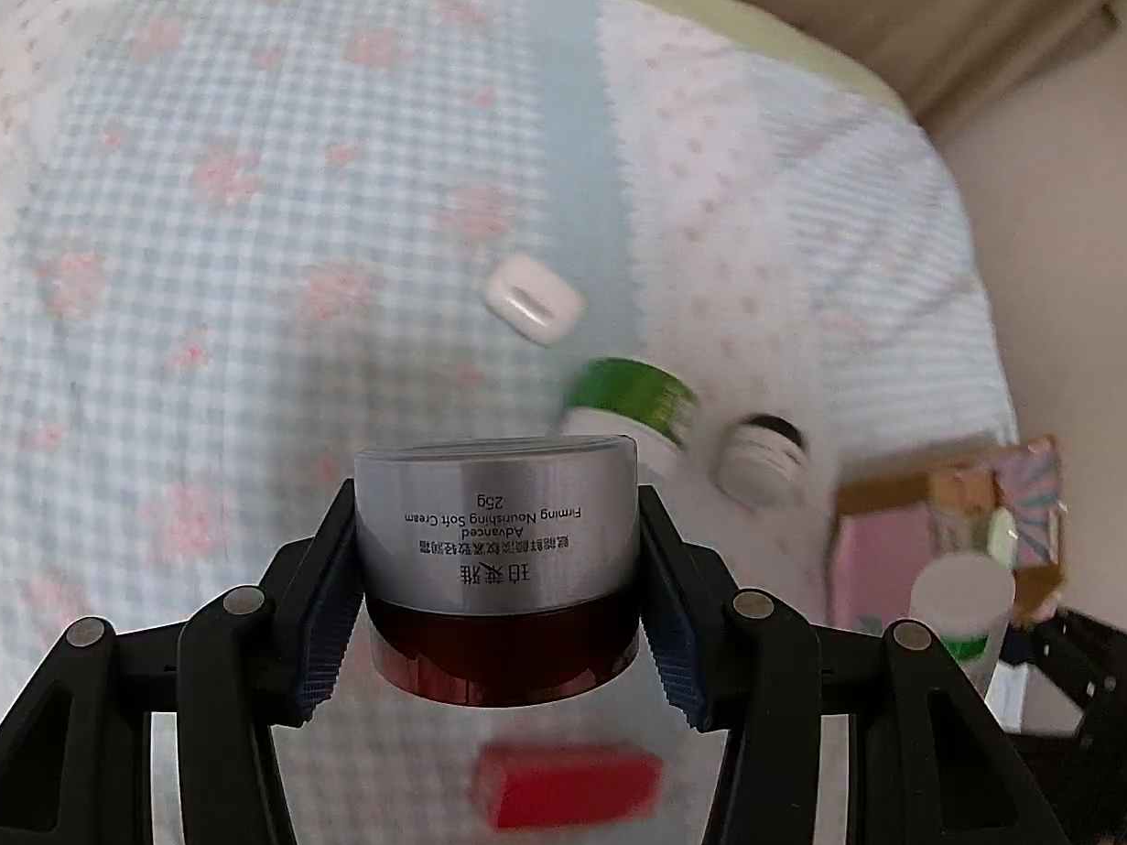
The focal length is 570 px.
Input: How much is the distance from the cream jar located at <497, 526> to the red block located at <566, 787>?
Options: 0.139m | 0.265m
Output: 0.265m
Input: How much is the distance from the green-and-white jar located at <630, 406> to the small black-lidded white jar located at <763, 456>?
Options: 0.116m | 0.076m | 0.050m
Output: 0.116m
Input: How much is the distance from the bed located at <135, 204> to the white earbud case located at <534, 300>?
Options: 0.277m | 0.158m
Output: 0.277m
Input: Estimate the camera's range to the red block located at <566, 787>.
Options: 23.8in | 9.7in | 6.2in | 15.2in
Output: 9.7in
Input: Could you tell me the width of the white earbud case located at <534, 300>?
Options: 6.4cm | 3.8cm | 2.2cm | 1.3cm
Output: 6.4cm
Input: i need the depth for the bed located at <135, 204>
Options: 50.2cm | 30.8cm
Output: 30.8cm
